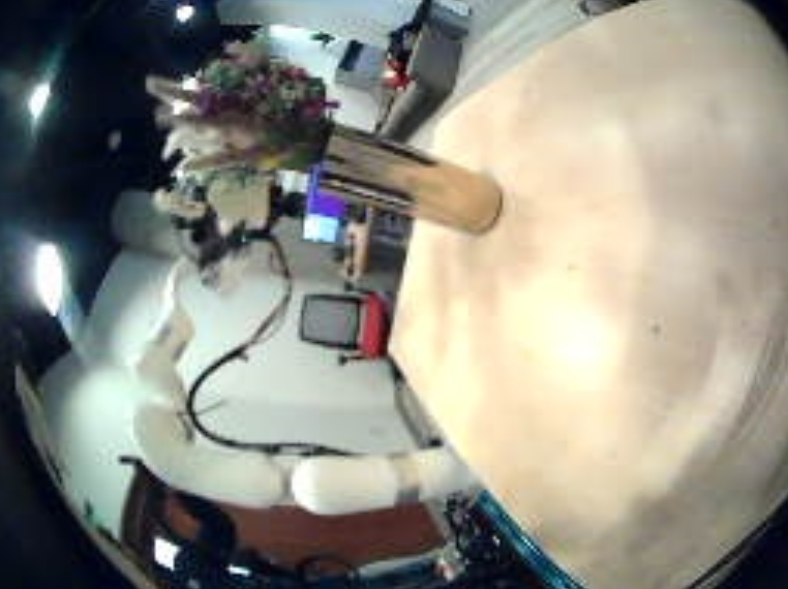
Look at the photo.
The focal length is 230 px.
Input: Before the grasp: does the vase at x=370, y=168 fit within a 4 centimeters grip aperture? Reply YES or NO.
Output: NO
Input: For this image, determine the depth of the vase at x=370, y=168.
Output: 0.281 meters, roughly.
